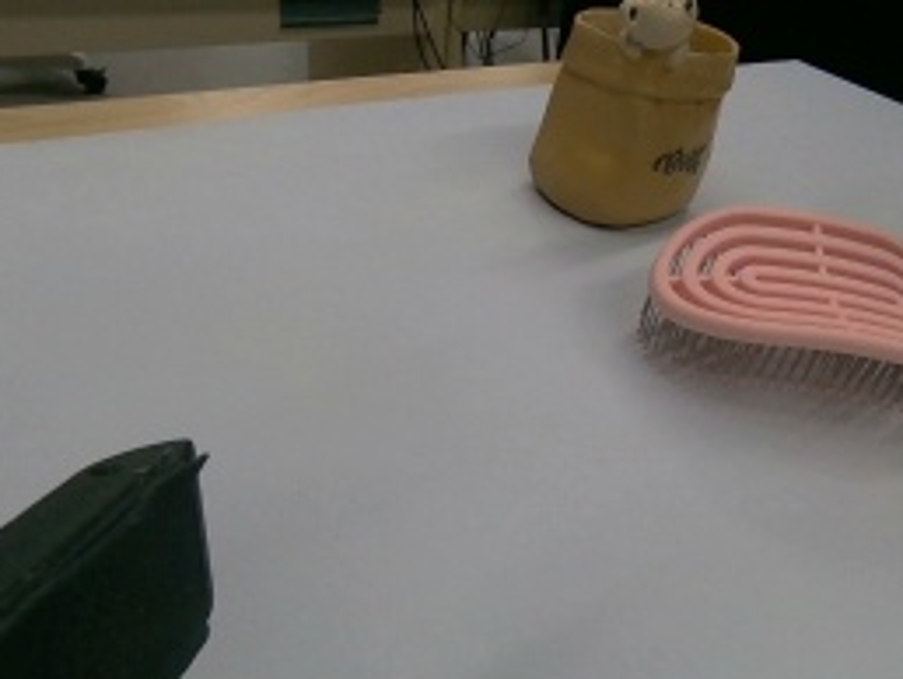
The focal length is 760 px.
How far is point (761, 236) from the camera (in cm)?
28.7
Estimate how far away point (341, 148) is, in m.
0.378
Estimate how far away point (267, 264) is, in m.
0.286
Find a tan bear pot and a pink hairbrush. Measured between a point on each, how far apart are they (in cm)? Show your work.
Tan bear pot: at (621, 155), depth ≈ 32.7 cm
Pink hairbrush: at (796, 295), depth ≈ 26.6 cm
Gap across the image ≈ 8.7 cm
Depth gap = 32.7 − 26.6 = 6.1 cm
Straight-line distance = √(gap across the image² + depth gap²) = √(8.7² + 6.1²) = 10.6 cm
